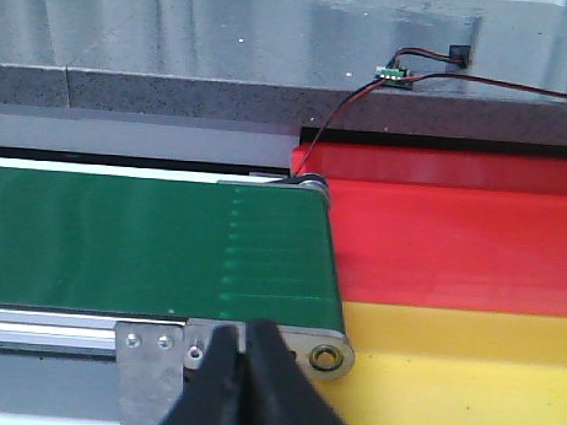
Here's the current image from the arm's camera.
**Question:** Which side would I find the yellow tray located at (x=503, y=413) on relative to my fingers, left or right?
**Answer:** That's right.

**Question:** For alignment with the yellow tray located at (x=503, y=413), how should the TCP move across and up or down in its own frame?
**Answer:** To line the gripper up with the yellow tray located at (x=503, y=413) in its own frame, it should move 14.1 cm right and 15.3 cm down.

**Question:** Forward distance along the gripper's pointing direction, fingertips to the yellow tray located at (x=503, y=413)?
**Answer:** The yellow tray located at (x=503, y=413) is 17.7 cm ahead.

